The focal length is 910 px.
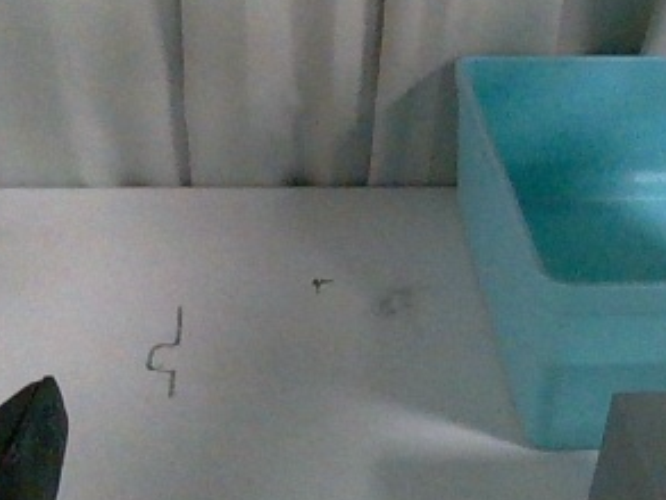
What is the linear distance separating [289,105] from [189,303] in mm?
148

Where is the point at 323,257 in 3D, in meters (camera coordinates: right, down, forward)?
(-0.005, 0.004, 0.552)

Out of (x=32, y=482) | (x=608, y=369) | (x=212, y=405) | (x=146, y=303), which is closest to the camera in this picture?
(x=32, y=482)

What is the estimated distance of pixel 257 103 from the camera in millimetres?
575

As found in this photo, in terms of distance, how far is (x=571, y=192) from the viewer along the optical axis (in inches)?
23.72

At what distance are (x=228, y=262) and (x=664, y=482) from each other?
30.6 cm

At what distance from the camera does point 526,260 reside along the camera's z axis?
41.1 centimetres

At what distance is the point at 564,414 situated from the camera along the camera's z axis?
40.9 cm

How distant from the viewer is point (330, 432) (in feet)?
1.436

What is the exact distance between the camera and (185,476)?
1.358ft

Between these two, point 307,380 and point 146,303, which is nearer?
point 307,380

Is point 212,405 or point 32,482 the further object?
point 212,405

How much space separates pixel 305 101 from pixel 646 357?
0.933 feet

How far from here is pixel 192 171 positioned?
0.611 m

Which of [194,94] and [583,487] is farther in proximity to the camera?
[194,94]

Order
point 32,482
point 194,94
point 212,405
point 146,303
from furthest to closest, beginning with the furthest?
point 194,94
point 146,303
point 212,405
point 32,482

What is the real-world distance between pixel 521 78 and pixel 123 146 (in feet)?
0.851

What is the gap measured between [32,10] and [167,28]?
78 millimetres

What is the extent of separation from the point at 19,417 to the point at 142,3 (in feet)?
1.559

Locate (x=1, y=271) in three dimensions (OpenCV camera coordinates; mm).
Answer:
(-196, 12, 537)

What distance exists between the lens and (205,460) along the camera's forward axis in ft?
1.384

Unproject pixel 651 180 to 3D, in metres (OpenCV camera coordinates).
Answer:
(0.212, -0.046, 0.601)

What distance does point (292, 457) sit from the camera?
0.424 meters
